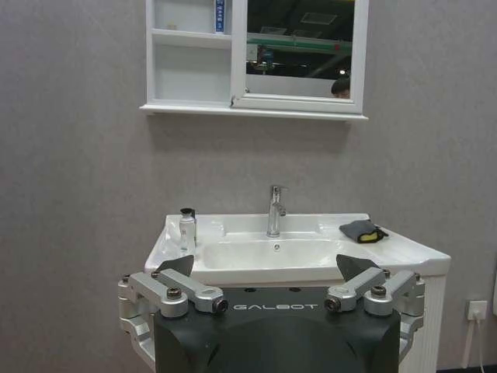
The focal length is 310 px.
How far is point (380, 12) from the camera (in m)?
1.165
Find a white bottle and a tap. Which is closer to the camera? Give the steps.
White bottle: pixel (187, 223), depth ≈ 82.4 cm
Tap: pixel (276, 209), depth ≈ 111.1 cm
Compare the depths: 82.4 < 111.1
Closer to the camera: white bottle
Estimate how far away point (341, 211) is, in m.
1.247
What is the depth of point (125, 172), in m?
1.093
